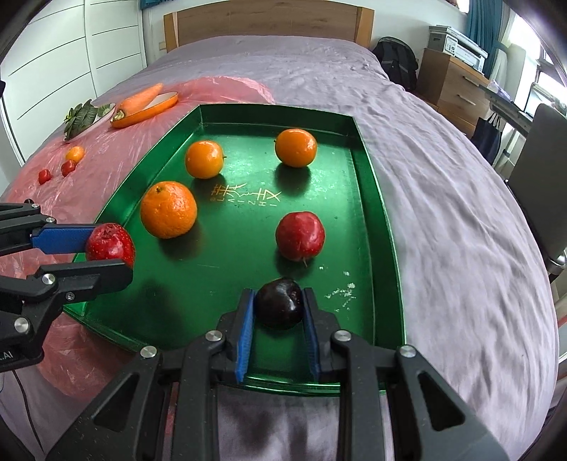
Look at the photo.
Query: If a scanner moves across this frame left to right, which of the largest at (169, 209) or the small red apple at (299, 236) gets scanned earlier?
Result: The largest.
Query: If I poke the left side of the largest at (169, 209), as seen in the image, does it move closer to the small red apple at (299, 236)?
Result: Yes.
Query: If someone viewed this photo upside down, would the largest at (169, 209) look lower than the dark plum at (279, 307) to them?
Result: Yes.
